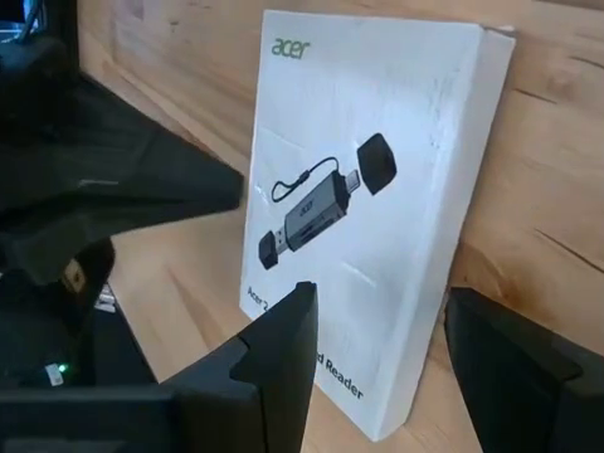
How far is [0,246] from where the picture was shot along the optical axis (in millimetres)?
146

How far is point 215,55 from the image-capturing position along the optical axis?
189 millimetres

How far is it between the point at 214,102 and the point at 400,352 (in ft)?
0.476

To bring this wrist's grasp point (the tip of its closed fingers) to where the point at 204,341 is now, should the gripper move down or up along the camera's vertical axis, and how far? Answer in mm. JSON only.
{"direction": "down", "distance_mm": 50}

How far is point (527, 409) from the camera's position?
0.203 ft

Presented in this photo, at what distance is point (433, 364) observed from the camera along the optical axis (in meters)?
0.112

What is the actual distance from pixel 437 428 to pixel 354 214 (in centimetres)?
6.7

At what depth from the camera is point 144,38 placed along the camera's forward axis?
0.256 m

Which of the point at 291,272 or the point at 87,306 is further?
the point at 87,306

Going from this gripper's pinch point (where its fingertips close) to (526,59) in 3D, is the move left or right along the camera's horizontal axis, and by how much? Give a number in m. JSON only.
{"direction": "right", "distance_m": 0.025}

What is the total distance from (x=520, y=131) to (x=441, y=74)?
0.021m

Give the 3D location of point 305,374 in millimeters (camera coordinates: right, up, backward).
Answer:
(1, -32, -87)

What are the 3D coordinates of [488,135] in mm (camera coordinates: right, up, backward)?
(43, 21, -89)

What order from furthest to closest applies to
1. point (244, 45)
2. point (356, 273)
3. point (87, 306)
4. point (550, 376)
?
point (87, 306), point (244, 45), point (356, 273), point (550, 376)

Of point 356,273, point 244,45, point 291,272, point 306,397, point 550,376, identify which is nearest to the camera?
point 550,376

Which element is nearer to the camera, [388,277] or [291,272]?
[388,277]

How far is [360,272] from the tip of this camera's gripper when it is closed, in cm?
1.0

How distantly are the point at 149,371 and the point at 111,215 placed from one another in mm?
265

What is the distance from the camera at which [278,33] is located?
12.8 cm

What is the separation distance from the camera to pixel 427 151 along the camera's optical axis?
0.293ft

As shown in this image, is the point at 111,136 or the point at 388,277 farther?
the point at 111,136

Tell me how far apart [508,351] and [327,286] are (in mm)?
63

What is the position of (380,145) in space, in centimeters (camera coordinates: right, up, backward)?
(2.0, 2.0, -10.0)

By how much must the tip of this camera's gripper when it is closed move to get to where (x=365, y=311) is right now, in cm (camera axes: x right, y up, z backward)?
(-0.5, -0.5, -0.5)

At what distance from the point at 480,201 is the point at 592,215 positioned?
24 millimetres

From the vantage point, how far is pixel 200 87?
0.672 ft

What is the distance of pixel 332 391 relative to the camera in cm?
12.9
